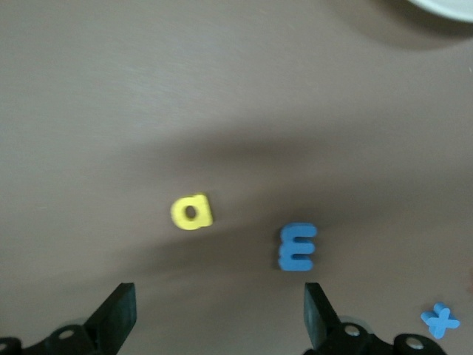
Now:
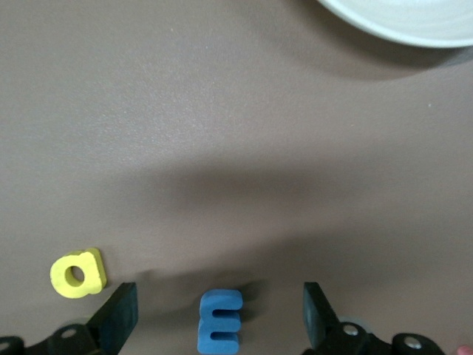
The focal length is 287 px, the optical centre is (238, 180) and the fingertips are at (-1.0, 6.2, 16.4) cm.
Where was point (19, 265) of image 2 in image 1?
[145, 206]
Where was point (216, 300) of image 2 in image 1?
[295, 230]
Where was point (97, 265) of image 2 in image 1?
[207, 204]
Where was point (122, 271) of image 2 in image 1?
[223, 210]
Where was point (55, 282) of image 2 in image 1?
[175, 218]
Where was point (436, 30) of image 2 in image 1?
out of view
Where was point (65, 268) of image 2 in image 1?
[182, 207]
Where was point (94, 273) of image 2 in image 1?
[205, 211]
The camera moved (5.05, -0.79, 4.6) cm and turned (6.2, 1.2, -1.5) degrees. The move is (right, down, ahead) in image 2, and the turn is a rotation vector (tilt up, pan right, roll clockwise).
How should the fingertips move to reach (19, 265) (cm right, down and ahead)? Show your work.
Match in image 1: (145, 206)
Lens distortion: small
Corrected for the turn = (145, 206) rotated by (-6.2, -1.2, 1.5) degrees = (136, 235)
Disparity in x = 136 − 19 = 117 px
Pixels from centre = 136 − 238 = -102 px
Depth = (focal length × move right − pixels from centre × move ahead) ÷ disparity = (287 × 5.05 − (-102) × 4.6) ÷ 117 = (1449.35 − (-469.2)) ÷ 117 = 1918.55 ÷ 117 = 16.4 cm
Right of the camera ≈ -12.7 cm
Down from the camera ≈ 4.9 cm
From the fingertips = (right, down, depth) − fingertips = (-12.7, 4.9, 16.4) − (-1.0, 6.2, 16.4) = (-11.7, -1.3, 0.0) cm
Would the fingertips close on that exact spot? no
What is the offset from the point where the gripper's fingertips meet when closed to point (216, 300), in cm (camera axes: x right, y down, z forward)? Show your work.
Match in image 1: (295, 230)
Lens distortion: small
Corrected for the turn = (295, 230) rotated by (-6.2, -1.2, 1.5) degrees = (288, 264)
Disparity in x = 288 − 216 = 72 px
Pixels from centre = 288 − 238 = 50 px
Depth = (focal length × move right − pixels from centre × move ahead) ÷ disparity = (287 × 5.05 − 50 × 4.6) ÷ 72 = (1449.35 − 230) ÷ 72 = 1219.35 ÷ 72 = 16.9 cm
Right of the camera = (x − centre x) × depth ÷ focal length = (216 − 238) × 16.9 ÷ 287 = -1.3 cm
Down from the camera = (y − centre y) × depth ÷ focal length = (300 − 180) × 16.9 ÷ 287 = 7.1 cm
From the fingertips = (right, down, depth) − fingertips = (-1.3, 7.1, 16.9) − (-1.0, 6.2, 16.4) = (-0.3, 0.9, 0.5) cm
Would the fingertips close on that exact spot? yes
